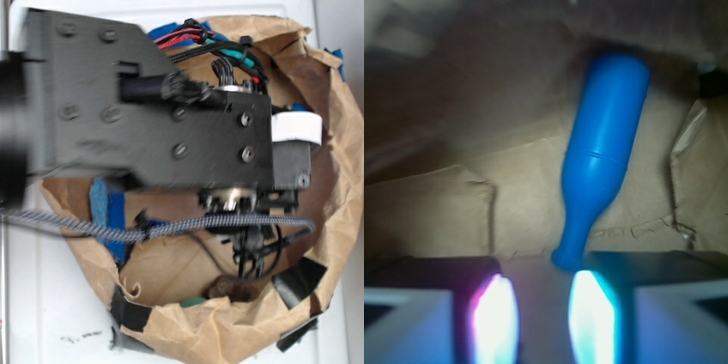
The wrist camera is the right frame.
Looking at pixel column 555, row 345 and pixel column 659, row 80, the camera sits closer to pixel column 555, row 345.
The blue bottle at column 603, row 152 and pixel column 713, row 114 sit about eight centimetres from each other.
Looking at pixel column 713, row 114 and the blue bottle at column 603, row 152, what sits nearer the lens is the blue bottle at column 603, row 152.
